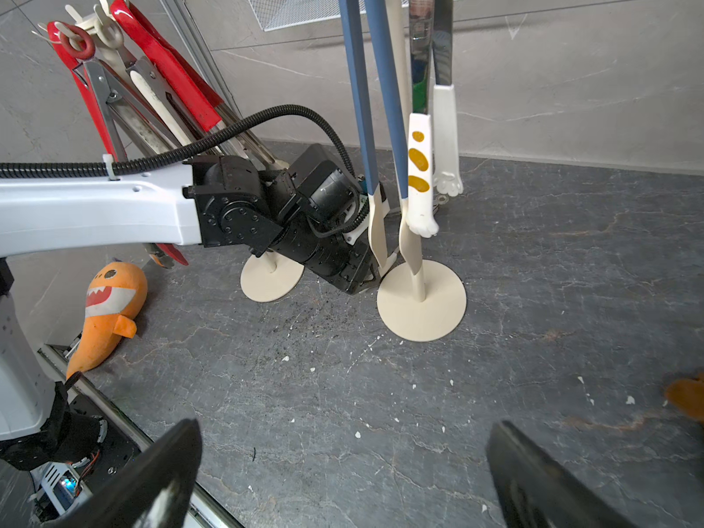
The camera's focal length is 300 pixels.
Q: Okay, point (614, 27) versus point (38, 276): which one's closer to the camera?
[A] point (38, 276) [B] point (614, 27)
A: B
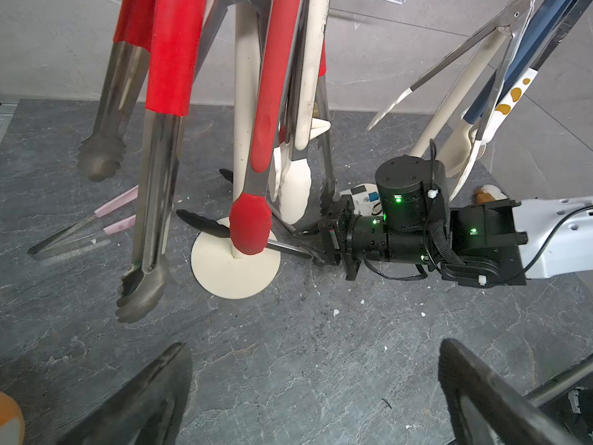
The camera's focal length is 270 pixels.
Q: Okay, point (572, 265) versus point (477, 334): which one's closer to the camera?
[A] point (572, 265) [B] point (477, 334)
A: A
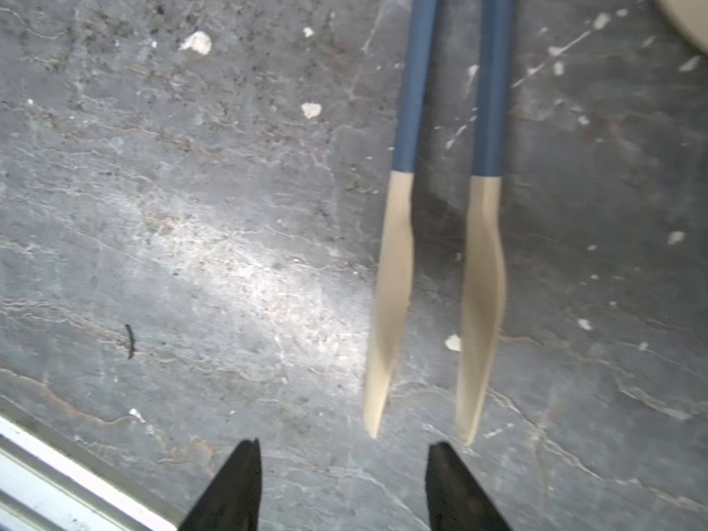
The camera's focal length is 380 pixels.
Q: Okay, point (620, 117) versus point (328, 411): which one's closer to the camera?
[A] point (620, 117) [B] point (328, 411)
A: A
